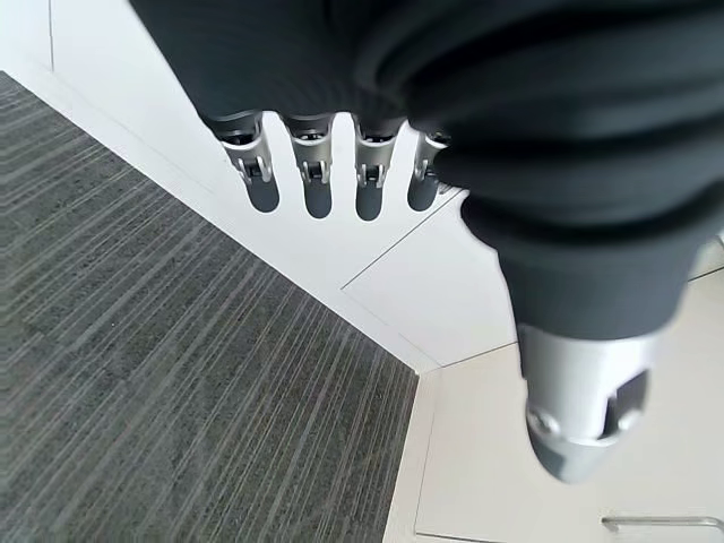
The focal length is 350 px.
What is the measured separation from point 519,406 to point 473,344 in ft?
0.71

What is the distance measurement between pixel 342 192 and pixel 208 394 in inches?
18.93

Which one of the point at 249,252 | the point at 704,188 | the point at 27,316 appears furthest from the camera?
the point at 249,252

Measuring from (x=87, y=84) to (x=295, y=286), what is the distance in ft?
1.94

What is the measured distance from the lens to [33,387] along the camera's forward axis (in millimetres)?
553

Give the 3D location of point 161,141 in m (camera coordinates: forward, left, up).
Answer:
(0.742, 0.434, 0.318)

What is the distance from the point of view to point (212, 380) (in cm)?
71.3

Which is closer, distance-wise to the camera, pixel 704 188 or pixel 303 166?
pixel 704 188

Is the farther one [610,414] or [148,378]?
[148,378]

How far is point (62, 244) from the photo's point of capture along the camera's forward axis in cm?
65.6

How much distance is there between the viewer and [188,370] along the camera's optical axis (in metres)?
0.70

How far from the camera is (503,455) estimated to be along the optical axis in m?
0.67

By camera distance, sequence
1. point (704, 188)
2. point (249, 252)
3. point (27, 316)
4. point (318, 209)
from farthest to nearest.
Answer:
point (249, 252)
point (27, 316)
point (318, 209)
point (704, 188)

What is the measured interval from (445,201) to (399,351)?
509mm

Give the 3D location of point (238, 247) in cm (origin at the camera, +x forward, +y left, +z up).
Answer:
(88.1, 32.4, 11.3)

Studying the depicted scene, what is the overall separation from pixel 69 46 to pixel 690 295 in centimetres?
118.4

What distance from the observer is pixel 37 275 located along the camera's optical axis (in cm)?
61.6

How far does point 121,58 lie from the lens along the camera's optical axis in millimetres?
633

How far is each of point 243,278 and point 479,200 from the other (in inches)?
33.61

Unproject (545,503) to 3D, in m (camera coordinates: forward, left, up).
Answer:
(0.548, -0.282, -0.333)

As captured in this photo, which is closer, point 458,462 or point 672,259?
point 672,259

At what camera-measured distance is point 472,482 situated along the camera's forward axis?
0.68m

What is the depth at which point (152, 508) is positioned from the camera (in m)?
0.57
